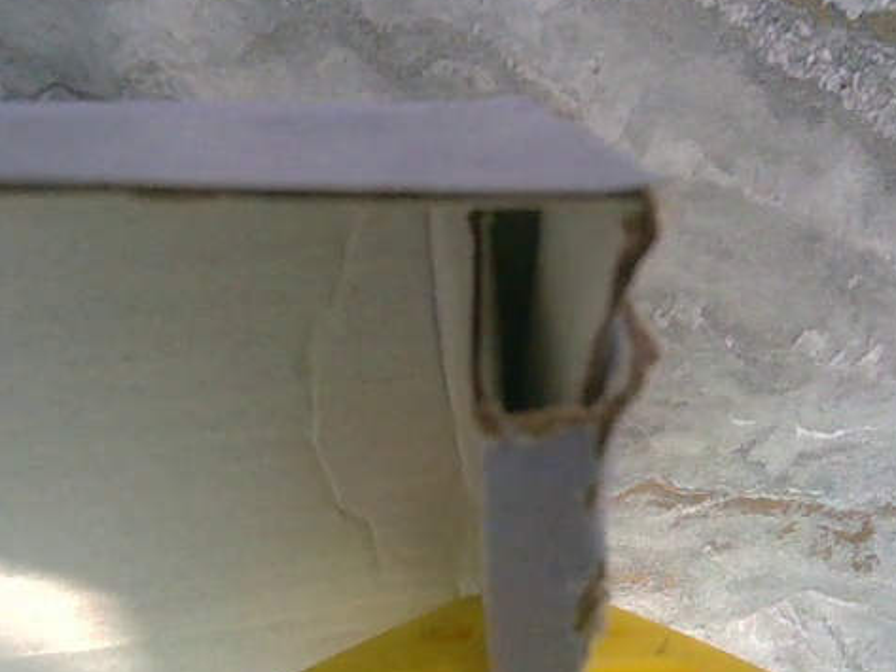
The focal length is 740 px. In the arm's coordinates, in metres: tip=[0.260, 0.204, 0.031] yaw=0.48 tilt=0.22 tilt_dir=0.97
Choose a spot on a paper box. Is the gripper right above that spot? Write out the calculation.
Paper box: at (241, 354)
Where the gripper would land: (497, 545)
Error right in the image ≈ -0.032 m
Error up in the image ≈ 0.035 m
Image right, in the arm's axes = (cos(yaw), sin(yaw)) = (cos(0.48), sin(0.48)) = (0.887, 0.462)
Image up, in the arm's axes = (-sin(yaw), cos(yaw)) = (-0.462, 0.887)
Move = error right * image right + error up * image up = -0.032 * (0.887, 0.462) + 0.035 * (-0.462, 0.887) = (-0.045, 0.016) m
Target = tip + move = (0.260, 0.204) + (-0.045, 0.016) = (0.215, 0.220) m
Distance to move = sqrt((-0.045)^2 + 0.016^2) = 0.048 m
Lined up (within 0.02 m)? 0.048 >= 0.02, so no
